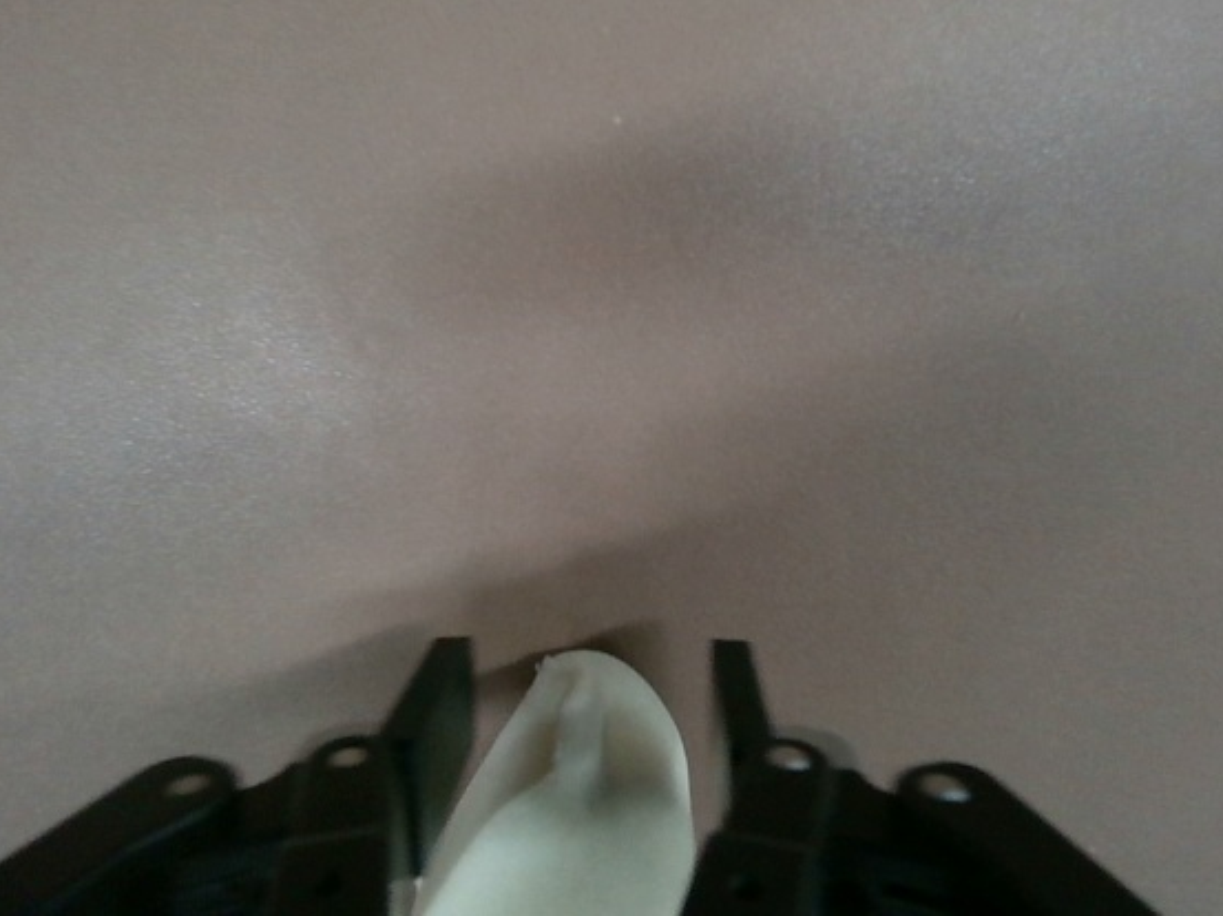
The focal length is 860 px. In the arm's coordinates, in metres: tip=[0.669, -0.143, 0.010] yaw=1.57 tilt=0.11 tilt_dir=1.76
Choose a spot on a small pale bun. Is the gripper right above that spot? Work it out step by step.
Small pale bun: pixel (576, 795)
Spot straight below the gripper: (587, 718)
Gap right in the picture ≈ -0.003 m
Gap up in the picture ≈ -0.005 m
Picture right, in the arm's axes = (cos(yaw), sin(yaw)) = (cos(1.57), sin(1.57)) = (0.001, 1.000)
Picture up, in the arm's axes = (-sin(yaw), cos(yaw)) = (-1.000, 0.001)
Move = gap right × picture right + gap up × picture up = -0.003 × (0.001, 1.000) + (-0.005) × (-1.000, 0.001) = (0.005, -0.003) m
Target = tip + move = (0.669, -0.143) + (0.005, -0.003) = (0.674, -0.146) m
Distance to move = √(0.005² + (-0.003)²) = 0.006 m
Lined up (within 0.02 m)? 0.006 < 0.02, so yes
